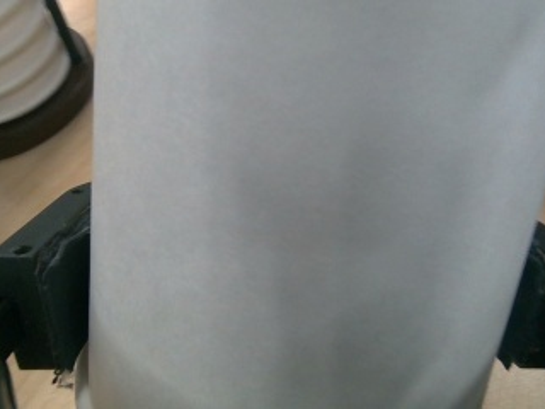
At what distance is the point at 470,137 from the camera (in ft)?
0.146

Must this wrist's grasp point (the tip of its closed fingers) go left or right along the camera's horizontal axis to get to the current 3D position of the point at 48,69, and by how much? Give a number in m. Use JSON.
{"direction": "left", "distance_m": 0.113}

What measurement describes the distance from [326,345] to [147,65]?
0.043 m

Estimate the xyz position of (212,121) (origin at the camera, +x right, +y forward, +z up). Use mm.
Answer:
(-7, 44, 10)

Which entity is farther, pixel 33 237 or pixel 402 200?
pixel 33 237

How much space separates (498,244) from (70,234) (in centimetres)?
7.2

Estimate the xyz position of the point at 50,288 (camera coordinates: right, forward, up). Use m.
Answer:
(-0.040, 0.064, -0.015)

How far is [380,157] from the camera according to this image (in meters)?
0.044

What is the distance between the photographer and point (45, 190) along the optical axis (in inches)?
6.74

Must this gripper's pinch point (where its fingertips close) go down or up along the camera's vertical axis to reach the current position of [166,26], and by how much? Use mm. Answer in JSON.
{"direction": "up", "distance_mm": 16}

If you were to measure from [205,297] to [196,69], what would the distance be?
0.096ft

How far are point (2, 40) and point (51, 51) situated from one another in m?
0.028

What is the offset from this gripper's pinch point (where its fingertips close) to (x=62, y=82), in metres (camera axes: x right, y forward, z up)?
(-0.112, 0.084, 0.061)

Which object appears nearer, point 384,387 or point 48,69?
point 384,387

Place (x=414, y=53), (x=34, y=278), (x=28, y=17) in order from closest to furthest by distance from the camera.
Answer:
(x=414, y=53)
(x=34, y=278)
(x=28, y=17)

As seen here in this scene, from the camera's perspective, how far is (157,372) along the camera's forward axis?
5.5 cm

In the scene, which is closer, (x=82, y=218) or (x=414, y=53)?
(x=414, y=53)

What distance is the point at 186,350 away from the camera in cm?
5.2

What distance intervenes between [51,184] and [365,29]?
0.177m

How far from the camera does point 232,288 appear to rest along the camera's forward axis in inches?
1.92

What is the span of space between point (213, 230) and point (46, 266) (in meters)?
0.037

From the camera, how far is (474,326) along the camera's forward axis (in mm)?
56

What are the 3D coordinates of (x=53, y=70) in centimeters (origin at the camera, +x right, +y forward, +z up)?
(-11.4, 18.5, 7.0)

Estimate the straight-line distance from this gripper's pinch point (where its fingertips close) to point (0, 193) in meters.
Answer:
0.144

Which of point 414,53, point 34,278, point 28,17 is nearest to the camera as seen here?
point 414,53

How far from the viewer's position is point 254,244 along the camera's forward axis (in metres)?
0.047

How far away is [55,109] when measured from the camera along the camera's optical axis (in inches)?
7.27
